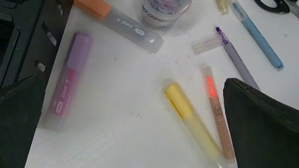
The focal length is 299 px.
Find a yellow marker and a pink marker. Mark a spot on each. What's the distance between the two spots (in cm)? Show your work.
Yellow marker: pixel (192, 120), depth ≈ 34.5 cm
Pink marker: pixel (70, 78), depth ≈ 34.0 cm
Gap in the image plane ≈ 14.8 cm
Depth gap = 34.5 - 34.0 = 0.5 cm
Total distance = sqrt(gap in the image plane^2 + depth gap^2) = sqrt(14.8^2 + 0.5^2) = 14.8 cm
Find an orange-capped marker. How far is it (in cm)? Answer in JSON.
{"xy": [116, 20], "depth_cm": 36.2}
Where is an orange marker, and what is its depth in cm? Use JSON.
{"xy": [216, 109], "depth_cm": 36.1}
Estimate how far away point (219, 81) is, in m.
0.376
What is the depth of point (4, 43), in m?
0.328
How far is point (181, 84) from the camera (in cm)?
36.9
